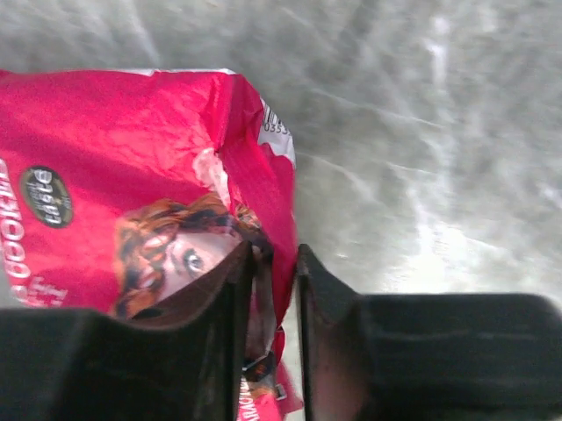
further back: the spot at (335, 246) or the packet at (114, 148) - The spot at (335, 246)
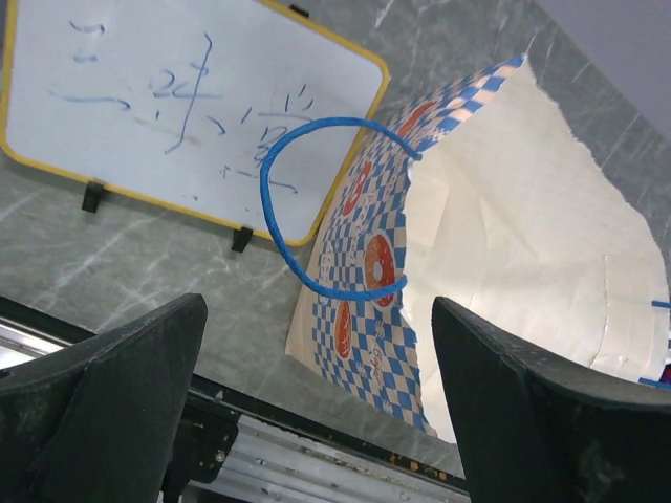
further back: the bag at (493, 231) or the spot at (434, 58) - The spot at (434, 58)
